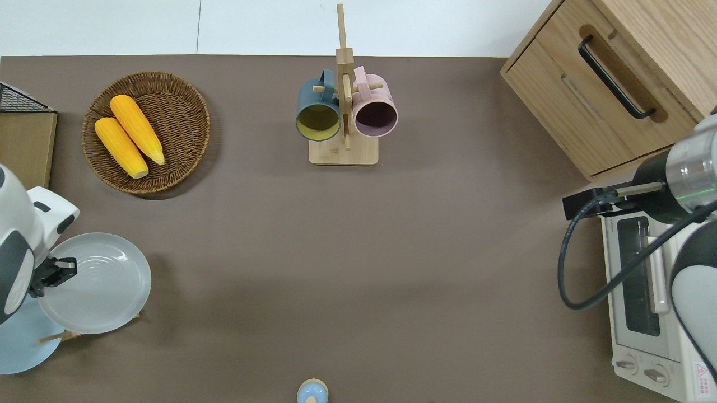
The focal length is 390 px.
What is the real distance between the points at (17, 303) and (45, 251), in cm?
11.2
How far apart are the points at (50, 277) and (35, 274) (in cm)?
10.4
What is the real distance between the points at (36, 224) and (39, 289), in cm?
20.6
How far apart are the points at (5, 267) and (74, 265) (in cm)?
24.4
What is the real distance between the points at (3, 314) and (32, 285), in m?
0.235
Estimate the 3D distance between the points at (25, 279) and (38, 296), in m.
0.278
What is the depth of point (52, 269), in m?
0.574
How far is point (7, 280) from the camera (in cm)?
38.4
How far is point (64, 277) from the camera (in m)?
0.606
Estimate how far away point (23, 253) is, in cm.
40.8
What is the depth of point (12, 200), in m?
0.399
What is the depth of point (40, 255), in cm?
49.8
